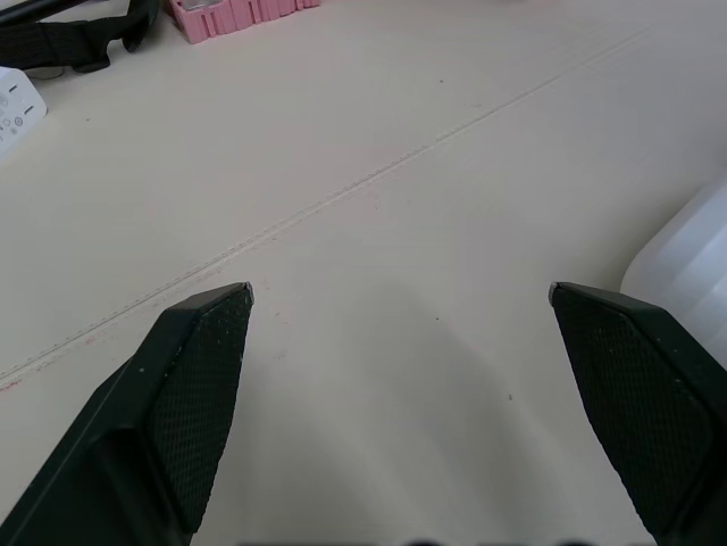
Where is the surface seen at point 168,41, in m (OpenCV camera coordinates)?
(-0.134, -0.154, 0.300)

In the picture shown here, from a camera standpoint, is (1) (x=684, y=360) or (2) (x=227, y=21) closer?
(1) (x=684, y=360)

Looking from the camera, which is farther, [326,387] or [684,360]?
[326,387]

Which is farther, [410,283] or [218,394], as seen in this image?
[410,283]

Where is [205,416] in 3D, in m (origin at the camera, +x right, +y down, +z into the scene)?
(-0.026, 0.025, 0.073)

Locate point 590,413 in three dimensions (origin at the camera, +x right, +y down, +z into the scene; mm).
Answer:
(44, 28, 85)

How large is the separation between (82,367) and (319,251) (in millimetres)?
91

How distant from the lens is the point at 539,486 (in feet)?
0.377

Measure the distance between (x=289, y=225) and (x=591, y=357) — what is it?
0.129m

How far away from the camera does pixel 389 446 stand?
0.407 feet

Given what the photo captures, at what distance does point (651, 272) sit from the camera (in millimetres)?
128

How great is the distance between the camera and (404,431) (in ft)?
0.415

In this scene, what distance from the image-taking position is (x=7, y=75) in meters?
0.226

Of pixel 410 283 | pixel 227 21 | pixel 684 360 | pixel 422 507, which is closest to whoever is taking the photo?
pixel 684 360

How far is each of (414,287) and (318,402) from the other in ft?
0.176

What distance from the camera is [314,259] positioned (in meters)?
0.172

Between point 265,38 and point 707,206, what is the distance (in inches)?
10.71

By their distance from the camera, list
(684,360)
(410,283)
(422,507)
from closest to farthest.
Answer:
(684,360) → (422,507) → (410,283)

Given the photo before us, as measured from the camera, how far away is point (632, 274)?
13.2 cm

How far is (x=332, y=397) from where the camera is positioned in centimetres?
13.4

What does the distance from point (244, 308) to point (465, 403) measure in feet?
0.236

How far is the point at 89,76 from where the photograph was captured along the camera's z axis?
0.273 m
